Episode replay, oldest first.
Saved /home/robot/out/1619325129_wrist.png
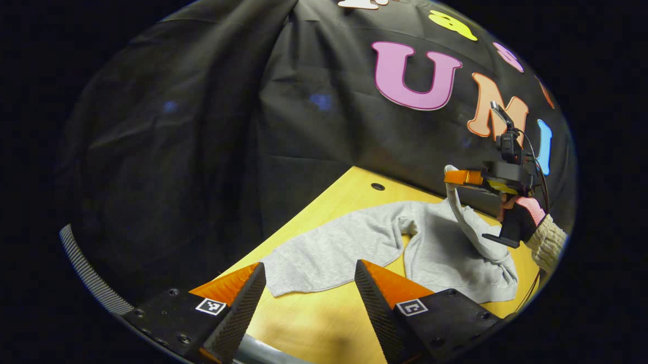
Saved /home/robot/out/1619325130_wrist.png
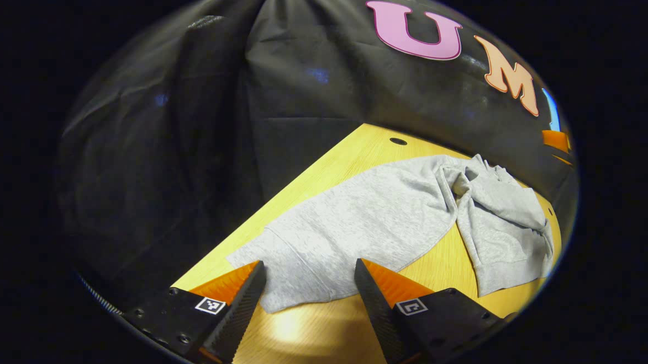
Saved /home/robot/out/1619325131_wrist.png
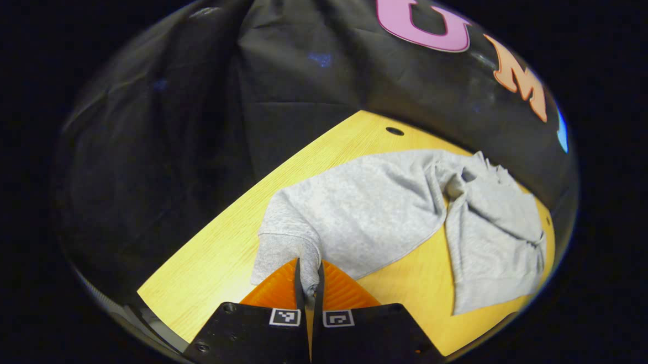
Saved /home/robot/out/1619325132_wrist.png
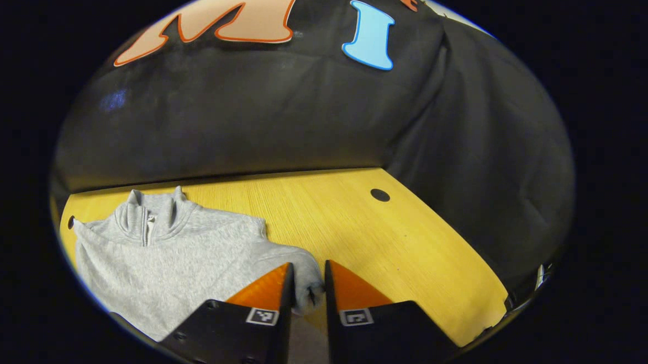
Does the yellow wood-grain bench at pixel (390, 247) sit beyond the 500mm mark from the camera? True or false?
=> false
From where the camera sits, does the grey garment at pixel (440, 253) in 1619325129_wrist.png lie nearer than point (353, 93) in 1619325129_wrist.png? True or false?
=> true
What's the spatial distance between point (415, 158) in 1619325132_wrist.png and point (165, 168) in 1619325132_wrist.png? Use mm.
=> 727mm
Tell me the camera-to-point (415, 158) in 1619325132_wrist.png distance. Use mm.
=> 584mm
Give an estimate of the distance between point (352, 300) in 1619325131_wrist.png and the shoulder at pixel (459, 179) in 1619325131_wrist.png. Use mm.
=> 244mm
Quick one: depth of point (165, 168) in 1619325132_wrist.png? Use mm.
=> 234mm
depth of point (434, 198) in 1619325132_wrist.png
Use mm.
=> 600mm
